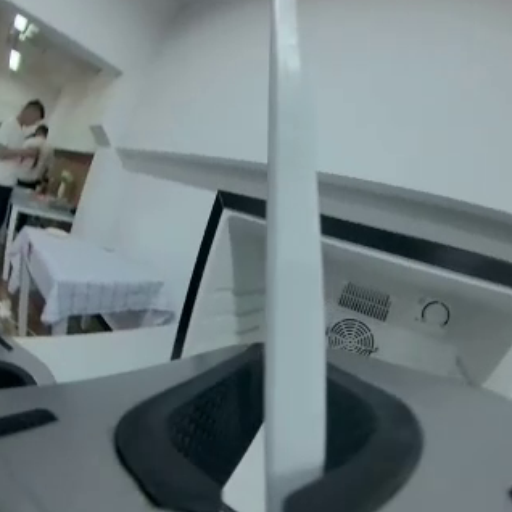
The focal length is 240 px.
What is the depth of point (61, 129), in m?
2.86
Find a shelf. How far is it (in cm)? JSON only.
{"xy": [292, 242], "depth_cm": 7.6}
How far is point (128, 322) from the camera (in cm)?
143.9
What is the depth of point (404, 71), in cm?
86.5
